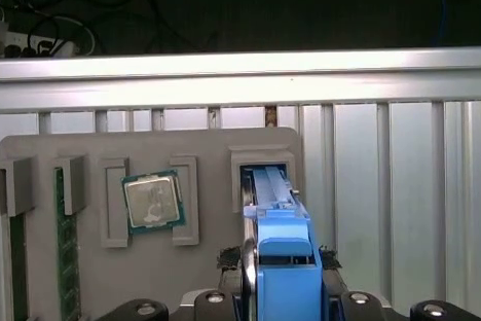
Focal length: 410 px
Along the camera's viewing axis, the ribbed metal table located at (435, 166) is 0.29 m out.
A gripper closing on the processor chip located at (152, 200) needs an opening of about 0.04 m.
Measured from the camera, the farther of the disk located at (269, 187) and the grey holder tray located at (42, 149) is the grey holder tray.
